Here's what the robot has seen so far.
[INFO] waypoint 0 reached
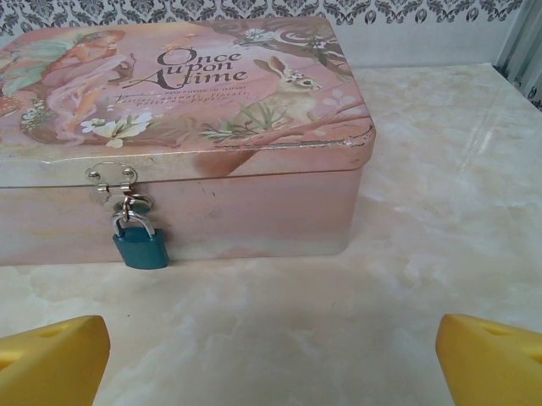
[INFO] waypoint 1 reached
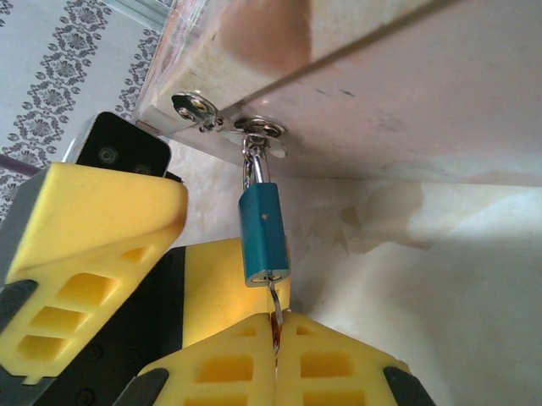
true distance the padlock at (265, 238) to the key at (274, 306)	2.0 centimetres.
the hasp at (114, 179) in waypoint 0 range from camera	15.4 centimetres.
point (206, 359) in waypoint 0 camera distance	16.7 centimetres.
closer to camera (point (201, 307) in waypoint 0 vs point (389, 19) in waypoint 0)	Point (201, 307) in waypoint 0.
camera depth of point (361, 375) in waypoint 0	16.0 centimetres.
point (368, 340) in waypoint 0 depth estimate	17.1 centimetres.
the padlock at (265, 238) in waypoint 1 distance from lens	8.5 centimetres.
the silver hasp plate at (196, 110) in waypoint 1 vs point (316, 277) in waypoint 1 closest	The silver hasp plate at (196, 110) in waypoint 1.
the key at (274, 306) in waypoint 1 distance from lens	8.9 centimetres.
